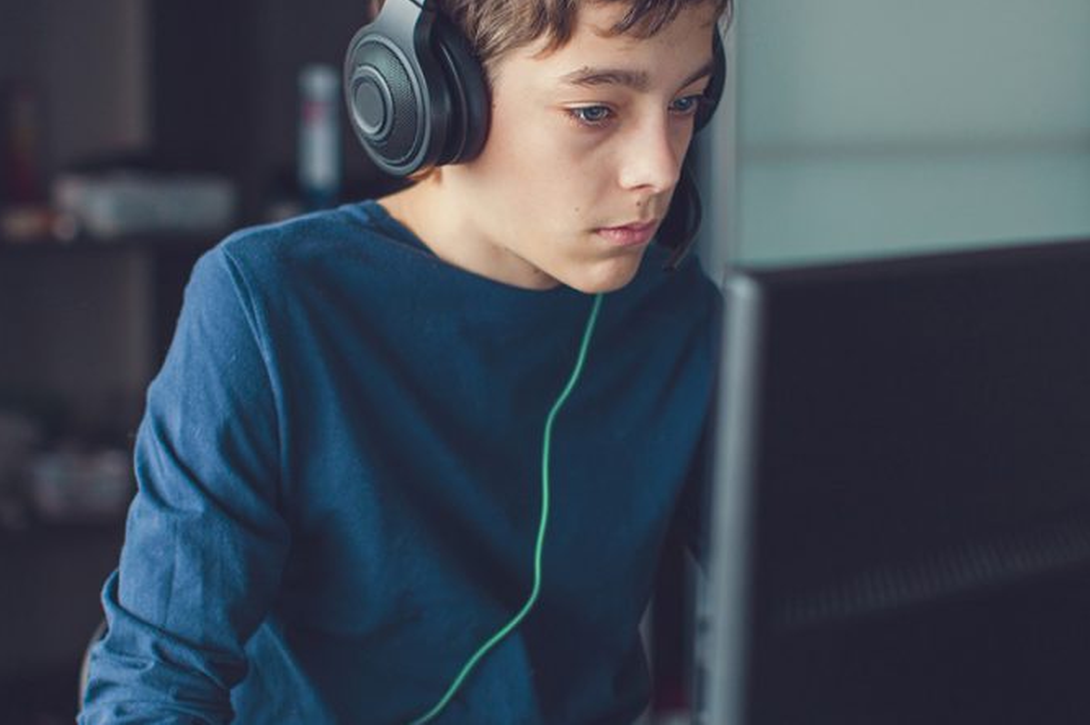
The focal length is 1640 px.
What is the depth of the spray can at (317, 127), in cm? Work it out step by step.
Opposite edges: (320, 64), (319, 207)
Actual size ≈ 22.9 cm
Size in pixels = sqrt((320 - 319)^2 + (207 - 64)^2) = 143 px
Distance from the camera = focal length * actual size / size in pixels = 1640 * 22.9 / 143 = 262.6 cm
